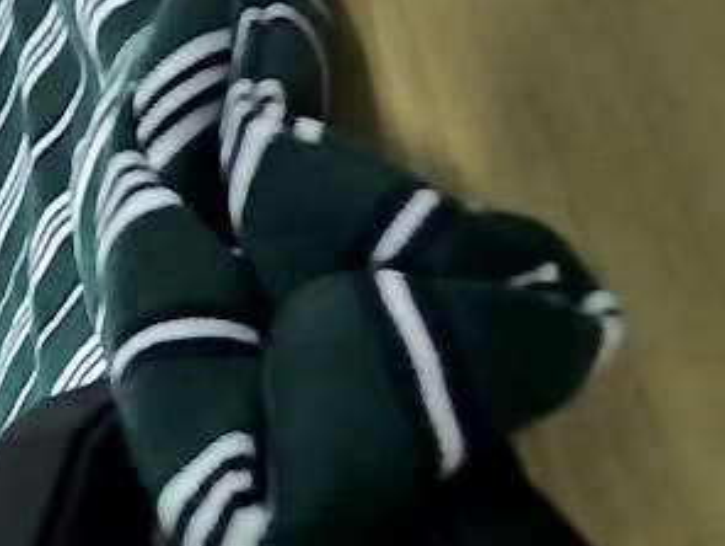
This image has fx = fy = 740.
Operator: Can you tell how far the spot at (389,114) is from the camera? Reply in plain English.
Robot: Maybe 10.5 centimetres.
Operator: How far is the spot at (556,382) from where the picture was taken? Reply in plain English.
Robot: Estimated at 7.1 centimetres.
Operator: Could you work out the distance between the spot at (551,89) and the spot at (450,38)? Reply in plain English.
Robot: Around 1.8 centimetres.
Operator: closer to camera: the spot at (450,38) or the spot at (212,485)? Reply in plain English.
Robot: The spot at (212,485), it seems.
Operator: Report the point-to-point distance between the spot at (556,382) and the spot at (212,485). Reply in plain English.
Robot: Estimated: 3.2 centimetres.
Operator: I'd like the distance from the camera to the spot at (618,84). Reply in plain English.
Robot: Looks like 8.5 centimetres.
